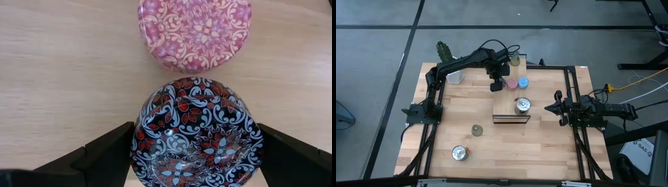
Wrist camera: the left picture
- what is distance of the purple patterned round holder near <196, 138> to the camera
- 8.3 centimeters
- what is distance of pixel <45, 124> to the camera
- 13.9 centimeters
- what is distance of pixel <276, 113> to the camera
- 14.7 centimeters
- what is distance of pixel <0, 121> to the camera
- 13.7 centimeters
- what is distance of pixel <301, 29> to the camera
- 15.0 centimeters
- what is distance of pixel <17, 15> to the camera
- 13.9 centimeters
